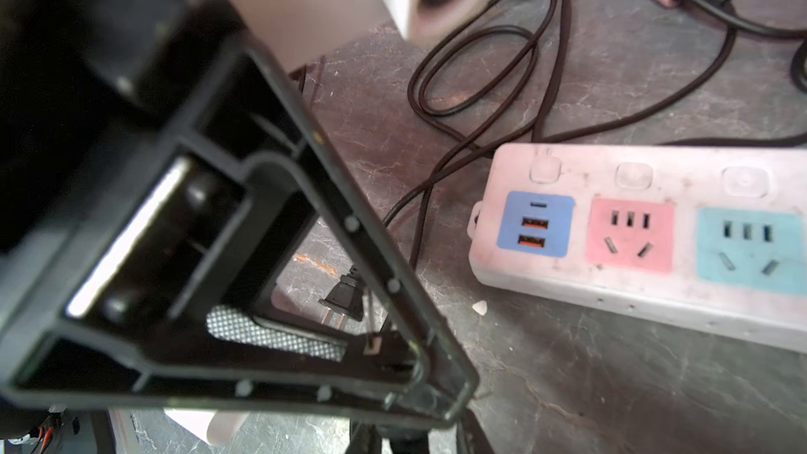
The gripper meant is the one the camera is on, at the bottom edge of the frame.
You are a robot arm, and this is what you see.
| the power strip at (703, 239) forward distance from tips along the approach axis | 5.8 centimeters |
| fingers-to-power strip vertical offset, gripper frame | up: 3.7 centimeters |
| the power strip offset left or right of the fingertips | right: 12.3 centimeters |
